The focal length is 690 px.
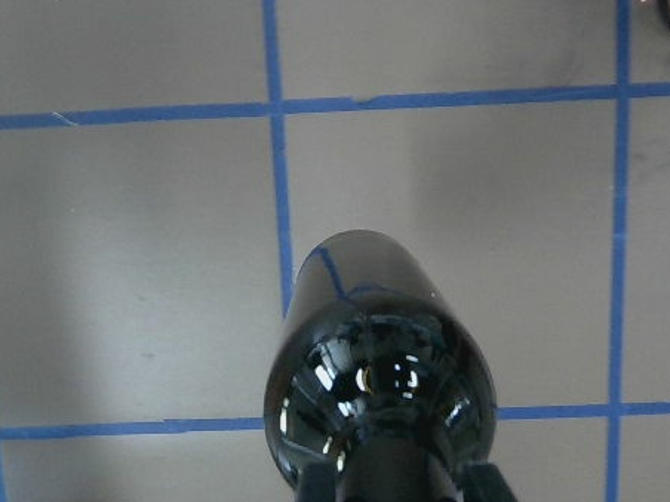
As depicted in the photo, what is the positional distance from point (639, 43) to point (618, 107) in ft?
0.146

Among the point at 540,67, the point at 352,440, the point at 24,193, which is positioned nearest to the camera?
the point at 352,440

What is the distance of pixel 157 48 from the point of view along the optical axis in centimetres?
48.6

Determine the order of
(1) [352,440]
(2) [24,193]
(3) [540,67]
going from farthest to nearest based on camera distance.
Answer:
(2) [24,193]
(3) [540,67]
(1) [352,440]

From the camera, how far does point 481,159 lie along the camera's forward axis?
0.490 metres

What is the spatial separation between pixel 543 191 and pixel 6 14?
0.398 m

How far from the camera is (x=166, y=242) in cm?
51.2

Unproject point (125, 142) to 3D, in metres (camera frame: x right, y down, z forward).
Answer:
(-0.151, -0.078, 0.499)

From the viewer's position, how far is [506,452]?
0.531 meters

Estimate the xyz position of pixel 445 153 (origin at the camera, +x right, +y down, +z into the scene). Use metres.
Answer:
(0.079, -0.070, 0.491)

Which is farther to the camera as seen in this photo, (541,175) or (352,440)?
(541,175)

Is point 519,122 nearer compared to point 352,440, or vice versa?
point 352,440

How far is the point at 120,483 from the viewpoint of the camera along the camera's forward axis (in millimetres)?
550

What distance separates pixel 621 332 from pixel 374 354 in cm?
37.9

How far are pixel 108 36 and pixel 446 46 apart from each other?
9.28 inches

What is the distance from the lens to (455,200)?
1.629 feet

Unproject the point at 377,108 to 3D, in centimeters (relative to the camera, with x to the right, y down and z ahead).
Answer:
(3.0, -10.1, 48.7)

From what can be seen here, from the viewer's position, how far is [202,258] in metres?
0.513

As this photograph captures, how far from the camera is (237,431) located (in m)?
0.537

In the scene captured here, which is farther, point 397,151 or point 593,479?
point 593,479

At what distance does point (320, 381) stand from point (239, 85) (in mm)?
338

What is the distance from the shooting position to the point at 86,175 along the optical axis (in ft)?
1.656

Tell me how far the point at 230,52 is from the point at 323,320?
329mm
